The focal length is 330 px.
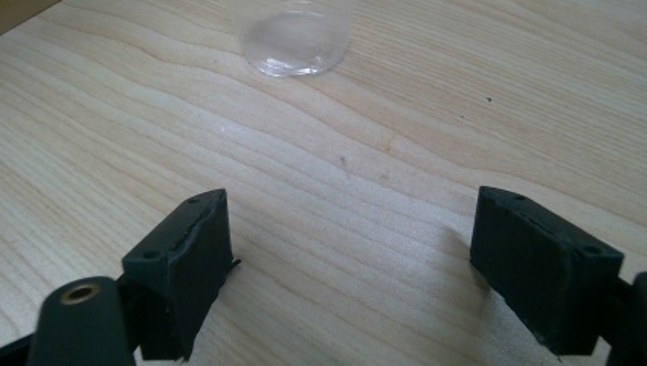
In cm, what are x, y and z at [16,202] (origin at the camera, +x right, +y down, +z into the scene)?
(-10.4, 0.7, 11.2)

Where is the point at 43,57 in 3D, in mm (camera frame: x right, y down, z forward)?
(-126, -57, 148)

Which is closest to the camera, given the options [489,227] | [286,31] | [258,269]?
[489,227]

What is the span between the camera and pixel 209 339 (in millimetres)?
91

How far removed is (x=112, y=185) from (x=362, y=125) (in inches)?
3.66

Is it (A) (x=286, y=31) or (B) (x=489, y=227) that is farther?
(A) (x=286, y=31)

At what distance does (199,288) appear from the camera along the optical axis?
0.069 metres

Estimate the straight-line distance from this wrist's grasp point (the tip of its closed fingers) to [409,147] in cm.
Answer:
3.3

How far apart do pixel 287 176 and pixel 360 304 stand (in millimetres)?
49

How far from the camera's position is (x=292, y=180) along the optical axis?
117 mm

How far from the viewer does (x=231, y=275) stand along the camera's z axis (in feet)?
0.330

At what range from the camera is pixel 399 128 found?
128 mm

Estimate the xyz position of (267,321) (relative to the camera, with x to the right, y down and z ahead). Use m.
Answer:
(-0.016, 0.039, 0.094)

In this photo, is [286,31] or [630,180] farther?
[286,31]

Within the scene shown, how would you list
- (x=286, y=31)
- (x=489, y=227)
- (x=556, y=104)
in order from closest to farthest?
(x=489, y=227)
(x=556, y=104)
(x=286, y=31)

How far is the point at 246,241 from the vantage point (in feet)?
0.347

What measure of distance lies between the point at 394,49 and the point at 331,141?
0.196 ft

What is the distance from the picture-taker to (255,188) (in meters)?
0.115

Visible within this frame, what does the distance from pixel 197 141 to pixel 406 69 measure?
0.303 ft

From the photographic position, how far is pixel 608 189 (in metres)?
0.115

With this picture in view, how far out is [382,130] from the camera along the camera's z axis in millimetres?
128

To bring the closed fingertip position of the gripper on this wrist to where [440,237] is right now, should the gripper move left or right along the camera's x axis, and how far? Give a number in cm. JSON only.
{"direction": "right", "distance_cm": 2.9}

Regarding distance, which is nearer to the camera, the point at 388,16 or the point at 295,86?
the point at 295,86

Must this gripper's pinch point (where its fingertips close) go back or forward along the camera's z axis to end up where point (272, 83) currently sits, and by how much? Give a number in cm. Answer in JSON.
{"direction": "forward", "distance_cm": 2.8}

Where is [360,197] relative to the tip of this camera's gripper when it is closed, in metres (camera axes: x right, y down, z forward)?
(0.004, -0.002, 0.001)

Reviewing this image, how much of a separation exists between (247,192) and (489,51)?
0.125 meters
